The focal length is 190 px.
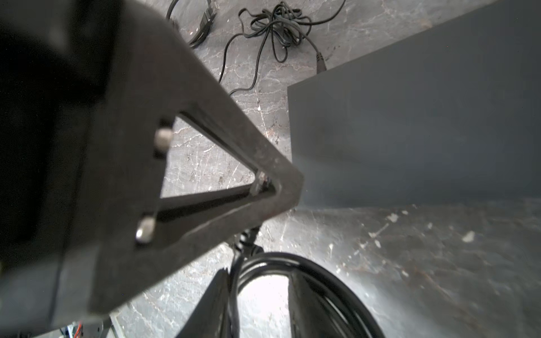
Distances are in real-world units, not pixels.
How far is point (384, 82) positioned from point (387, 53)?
20 millimetres

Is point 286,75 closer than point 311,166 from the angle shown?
No

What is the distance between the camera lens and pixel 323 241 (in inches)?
6.02

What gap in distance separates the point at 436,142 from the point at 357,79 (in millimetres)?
63

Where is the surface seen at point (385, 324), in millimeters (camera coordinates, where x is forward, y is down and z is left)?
(124, 95, -83)

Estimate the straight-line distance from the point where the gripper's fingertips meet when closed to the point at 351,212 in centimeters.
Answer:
9.1

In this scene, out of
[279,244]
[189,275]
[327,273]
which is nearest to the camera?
[327,273]

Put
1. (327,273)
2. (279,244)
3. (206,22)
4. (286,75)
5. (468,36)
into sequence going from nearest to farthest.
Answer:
(327,273), (468,36), (279,244), (286,75), (206,22)

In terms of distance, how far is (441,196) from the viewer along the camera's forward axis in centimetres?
10.3

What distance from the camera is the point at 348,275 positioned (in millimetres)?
140

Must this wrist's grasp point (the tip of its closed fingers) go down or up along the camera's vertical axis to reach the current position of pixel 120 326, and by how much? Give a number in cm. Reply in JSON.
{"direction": "down", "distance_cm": 16.5}

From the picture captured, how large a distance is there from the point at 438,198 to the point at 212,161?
0.209 m

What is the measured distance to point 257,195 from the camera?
79 millimetres

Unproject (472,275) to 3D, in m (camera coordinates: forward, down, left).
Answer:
(0.108, 0.057, -0.122)

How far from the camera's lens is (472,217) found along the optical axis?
0.112m

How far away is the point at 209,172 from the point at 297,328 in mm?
192

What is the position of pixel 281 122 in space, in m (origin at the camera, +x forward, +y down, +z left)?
(0.195, -0.045, -0.023)

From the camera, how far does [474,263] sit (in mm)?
109

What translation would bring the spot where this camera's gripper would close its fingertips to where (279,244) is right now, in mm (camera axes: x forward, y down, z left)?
(77, 13, -20)

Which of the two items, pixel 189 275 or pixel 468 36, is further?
pixel 189 275

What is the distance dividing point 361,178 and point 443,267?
68 mm

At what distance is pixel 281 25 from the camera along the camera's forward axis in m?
0.218

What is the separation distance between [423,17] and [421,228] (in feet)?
0.485

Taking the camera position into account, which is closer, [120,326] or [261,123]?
[261,123]

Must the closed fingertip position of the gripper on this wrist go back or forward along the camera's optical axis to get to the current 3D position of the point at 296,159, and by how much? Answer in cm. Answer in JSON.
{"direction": "forward", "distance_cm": 5.7}

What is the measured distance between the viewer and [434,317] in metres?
0.113

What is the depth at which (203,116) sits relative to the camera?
0.054 metres
